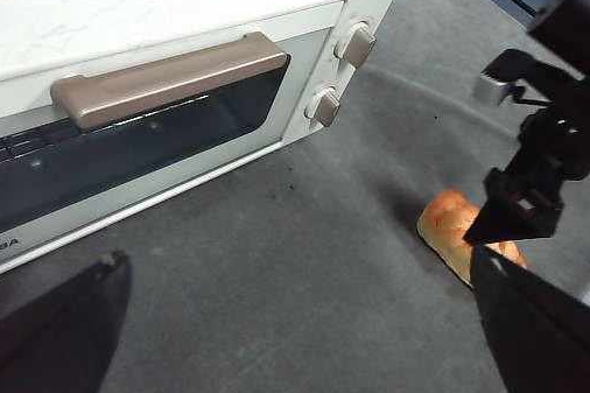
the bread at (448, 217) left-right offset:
Right by 0.137 m
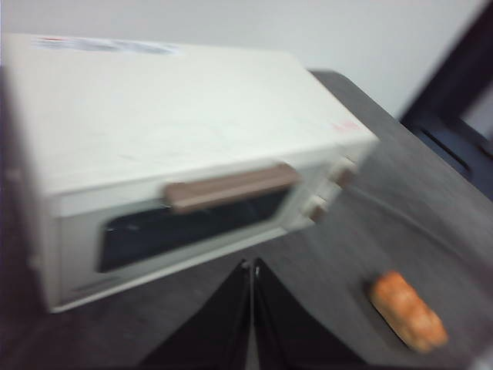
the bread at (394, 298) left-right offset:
Right by 0.195 m
